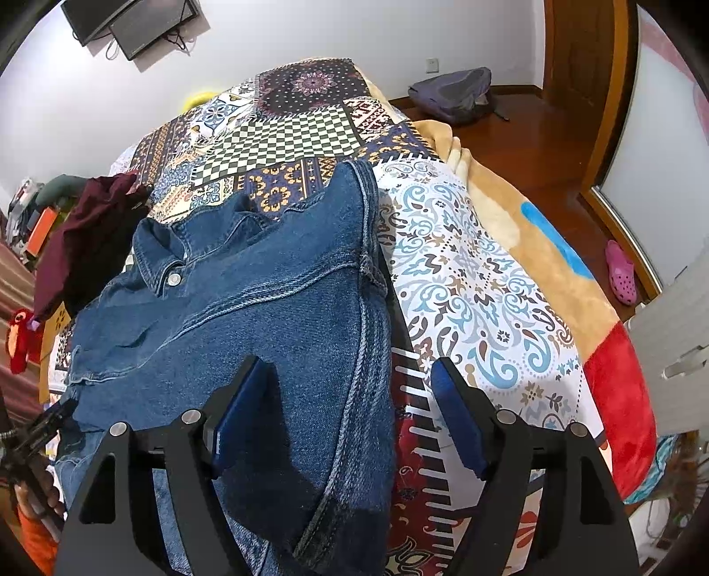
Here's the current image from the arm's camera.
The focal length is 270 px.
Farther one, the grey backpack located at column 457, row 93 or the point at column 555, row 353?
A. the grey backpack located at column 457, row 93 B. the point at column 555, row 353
A. the grey backpack located at column 457, row 93

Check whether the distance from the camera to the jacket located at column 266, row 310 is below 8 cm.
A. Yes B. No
B. No

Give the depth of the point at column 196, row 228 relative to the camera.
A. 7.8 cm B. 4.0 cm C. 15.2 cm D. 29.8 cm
D. 29.8 cm

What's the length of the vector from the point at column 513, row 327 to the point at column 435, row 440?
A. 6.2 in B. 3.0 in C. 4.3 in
B. 3.0 in

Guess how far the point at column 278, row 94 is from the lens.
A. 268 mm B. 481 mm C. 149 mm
B. 481 mm

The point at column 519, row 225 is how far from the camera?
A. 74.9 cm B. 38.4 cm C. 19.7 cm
C. 19.7 cm

